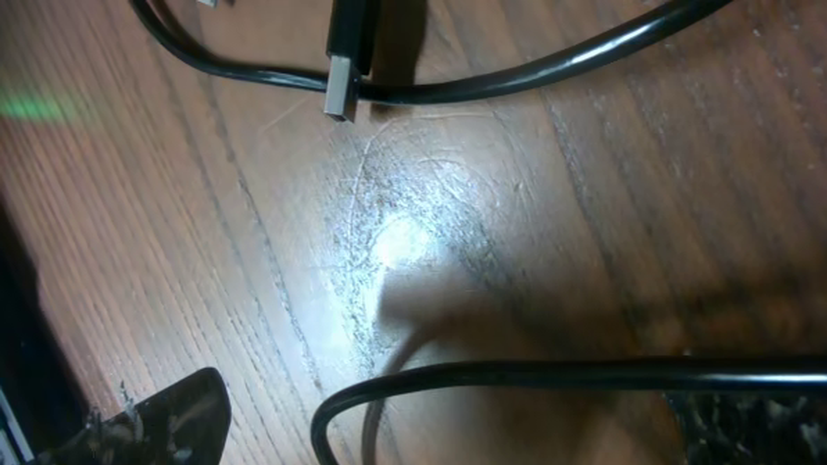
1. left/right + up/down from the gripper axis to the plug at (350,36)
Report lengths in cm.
Left: 2.0cm, up: 7.2cm.
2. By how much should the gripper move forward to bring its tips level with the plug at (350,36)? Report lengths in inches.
1.5in.
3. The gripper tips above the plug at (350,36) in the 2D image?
No.
